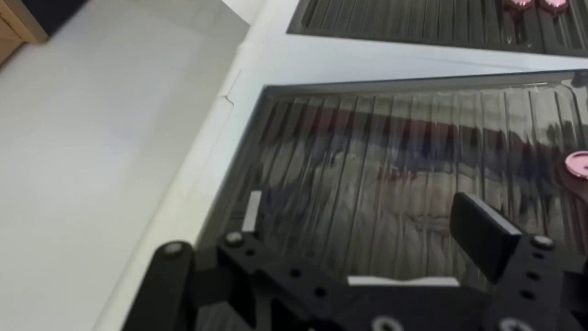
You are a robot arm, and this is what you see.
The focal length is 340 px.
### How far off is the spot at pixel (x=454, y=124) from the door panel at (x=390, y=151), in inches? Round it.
2 in.

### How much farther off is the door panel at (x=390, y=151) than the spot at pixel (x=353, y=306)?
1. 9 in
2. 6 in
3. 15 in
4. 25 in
2

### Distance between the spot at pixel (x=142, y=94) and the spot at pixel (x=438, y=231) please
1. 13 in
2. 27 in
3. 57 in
2

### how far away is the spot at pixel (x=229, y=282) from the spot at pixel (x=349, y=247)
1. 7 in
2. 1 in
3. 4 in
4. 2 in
3

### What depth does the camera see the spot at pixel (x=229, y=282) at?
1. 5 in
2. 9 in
1

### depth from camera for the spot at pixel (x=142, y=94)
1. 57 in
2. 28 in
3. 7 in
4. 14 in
2

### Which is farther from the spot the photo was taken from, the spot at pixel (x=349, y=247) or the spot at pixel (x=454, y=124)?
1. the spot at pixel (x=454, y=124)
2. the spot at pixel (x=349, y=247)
1

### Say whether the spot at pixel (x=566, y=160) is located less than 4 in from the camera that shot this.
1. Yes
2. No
2

